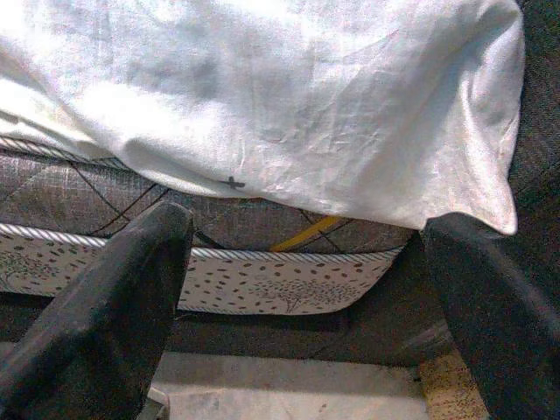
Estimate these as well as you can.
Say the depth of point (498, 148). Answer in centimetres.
I'd say 20.9 cm.
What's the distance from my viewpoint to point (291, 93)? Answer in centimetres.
Roughly 19.3 cm.
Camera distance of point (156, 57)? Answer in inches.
Around 7.7 in.
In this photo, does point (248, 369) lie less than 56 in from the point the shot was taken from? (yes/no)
yes
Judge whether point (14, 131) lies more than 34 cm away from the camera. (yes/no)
no
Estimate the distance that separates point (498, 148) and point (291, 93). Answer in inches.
That's roughly 5.0 in.
